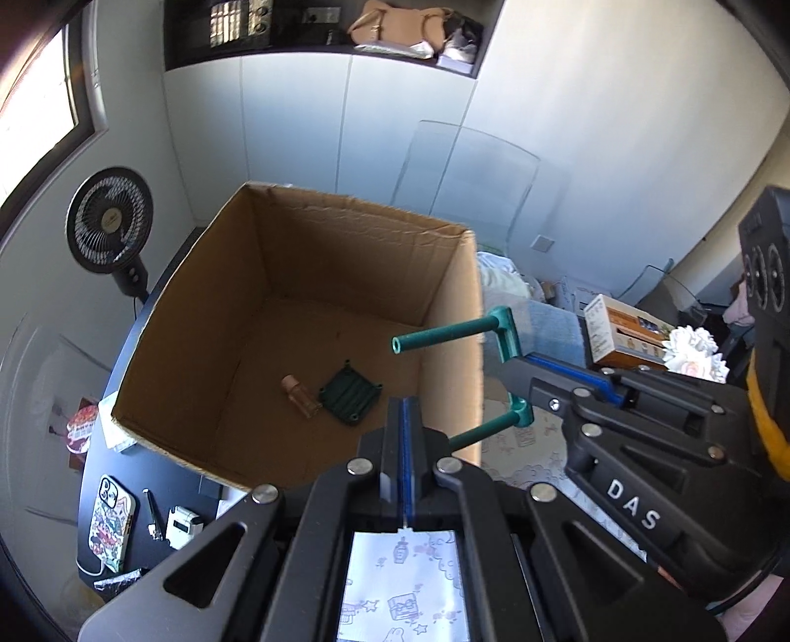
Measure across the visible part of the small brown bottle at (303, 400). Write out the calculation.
Real span ≈ 6.3 cm
Edge pixels: (282, 378), (316, 414)
Apparent span = √((316 - 282)² + (414 - 378)²) = 50 px
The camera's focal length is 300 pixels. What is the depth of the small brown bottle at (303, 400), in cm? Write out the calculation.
Distance = focal length × real span / apparent span = 300 × 6.3 / 50 = 37.8 cm
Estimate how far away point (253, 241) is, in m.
0.35
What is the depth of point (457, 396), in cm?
25.6
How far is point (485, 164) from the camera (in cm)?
102.1
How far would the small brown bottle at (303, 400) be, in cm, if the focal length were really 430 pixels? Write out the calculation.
Distance = focal length × real span / apparent span = 430 × 6.3 / 50 = 54.2 cm
